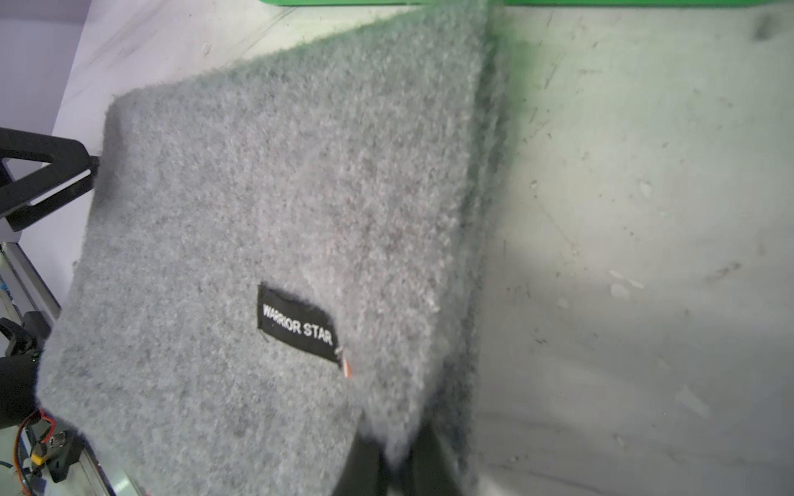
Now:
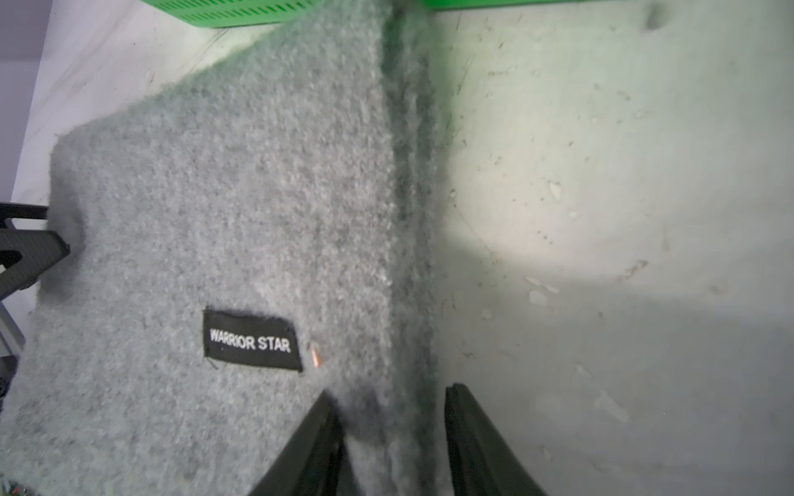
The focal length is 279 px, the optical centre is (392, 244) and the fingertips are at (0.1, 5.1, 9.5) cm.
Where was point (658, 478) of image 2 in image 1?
[739, 472]
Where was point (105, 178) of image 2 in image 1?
[169, 144]
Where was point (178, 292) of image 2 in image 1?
[236, 262]
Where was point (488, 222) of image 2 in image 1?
[570, 215]
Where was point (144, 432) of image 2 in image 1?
[194, 389]
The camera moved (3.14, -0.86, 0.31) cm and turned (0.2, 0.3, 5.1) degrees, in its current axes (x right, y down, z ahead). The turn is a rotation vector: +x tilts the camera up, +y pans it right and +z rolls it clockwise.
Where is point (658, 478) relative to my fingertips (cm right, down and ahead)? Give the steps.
In image 1: (739, 472)
Lens distortion: small
Without the rotation = (739, 472) rotated by (-0.2, -0.3, -5.1) degrees = (755, 441)
Parallax in x = 755 - 658 = 97 px
Pixels from centre = 755 - 392 = 363 px
Depth = (focal length · move right - pixels from centre · move ahead) / parallax = (279 · 3.14 - 363 · 0.31) / 97 = (876.06 - 112.53) / 97 = 763.53 / 97 = 7.9 cm
Right of the camera ≈ 7.6 cm
Down from the camera ≈ 6.2 cm
Offset = (right, down, depth) - fingertips = (7.6, 6.2, 7.9) - (0.1, 5.1, 9.5) = (7.5, 1.1, -1.6) cm
If I closed now, would that point be between the fingertips? no
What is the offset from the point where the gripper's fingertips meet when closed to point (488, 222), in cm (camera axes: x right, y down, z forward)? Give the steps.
In image 1: (570, 215)
Lens distortion: small
Without the rotation = (570, 215) rotated by (-0.2, -0.3, -5.1) degrees = (565, 200)
Parallax in x = 565 - 488 = 77 px
Pixels from centre = 565 - 392 = 173 px
Depth = (focal length · move right - pixels from centre · move ahead) / parallax = (279 · 3.14 - 173 · 0.31) / 77 = (876.06 - 53.63) / 77 = 822.43 / 77 = 10.7 cm
Right of the camera = (x - centre x) · depth / focal length = (488 - 392) · 10.7 / 279 = 3.7 cm
Down from the camera = (y - centre y) · depth / focal length = (222 - 244) · 10.7 / 279 = -0.8 cm
Offset = (right, down, depth) - fingertips = (3.7, -0.8, 10.7) - (0.1, 5.1, 9.5) = (3.6, -5.9, 1.2) cm
If I closed now, would that point be between the fingertips? no
